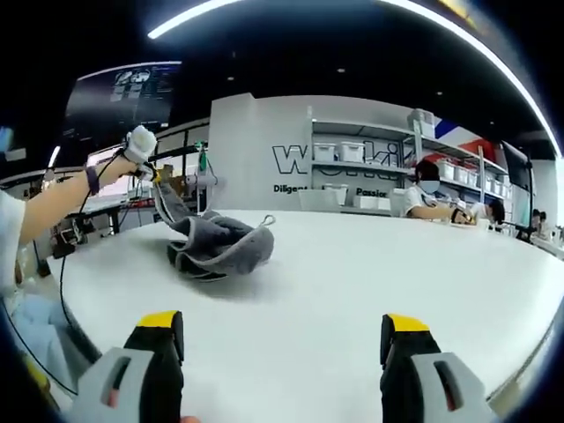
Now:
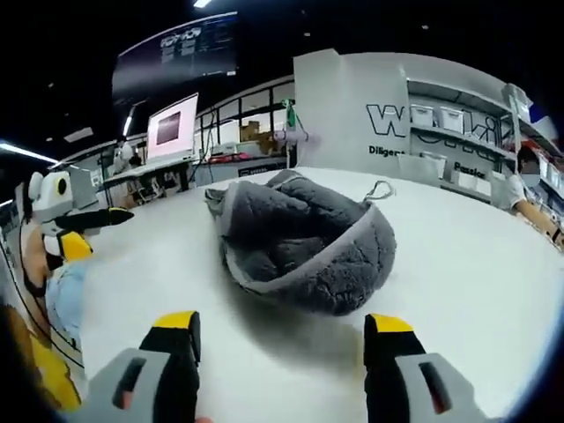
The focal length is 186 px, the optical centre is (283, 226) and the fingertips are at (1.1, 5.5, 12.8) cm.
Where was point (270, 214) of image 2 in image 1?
[212, 237]
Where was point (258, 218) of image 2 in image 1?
[204, 236]
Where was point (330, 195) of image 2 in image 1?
[241, 224]
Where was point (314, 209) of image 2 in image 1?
[232, 232]
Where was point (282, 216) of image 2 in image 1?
[218, 238]
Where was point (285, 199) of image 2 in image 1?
[219, 229]
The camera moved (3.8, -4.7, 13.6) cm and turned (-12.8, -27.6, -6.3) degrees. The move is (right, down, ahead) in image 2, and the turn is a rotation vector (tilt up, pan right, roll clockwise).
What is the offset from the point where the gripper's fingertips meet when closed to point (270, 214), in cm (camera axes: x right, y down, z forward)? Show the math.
Same point in image 1: (212, 237)
Lens distortion: too large to triangulate
Depth by eye ~ 15.3 cm
Right of the camera = (x - centre x) * depth / focal length = (270 - 283) * 15.3 / 186 = -1.1 cm
Down from the camera = (y - centre y) * depth / focal length = (214 - 226) * 15.3 / 186 = -1.0 cm
From the fingertips = (right, down, depth) - fingertips = (-1.1, -1.0, 15.3) - (1.1, 5.5, 12.8) = (-2.2, -6.5, 2.5) cm
Would the fingertips close on that exact spot? no
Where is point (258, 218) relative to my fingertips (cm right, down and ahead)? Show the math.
Same point in image 1: (204, 236)
Lens distortion: too large to triangulate
Depth by eye ~ 15.2 cm
Right of the camera = (x - centre x) * depth / focal length = (258 - 283) * 15.2 / 186 = -2.0 cm
Down from the camera = (y - centre y) * depth / focal length = (218 - 226) * 15.2 / 186 = -0.7 cm
From the fingertips = (right, down, depth) - fingertips = (-2.0, -0.7, 15.2) - (1.1, 5.5, 12.8) = (-3.1, -6.2, 2.4) cm
Would the fingertips close on that exact spot? no
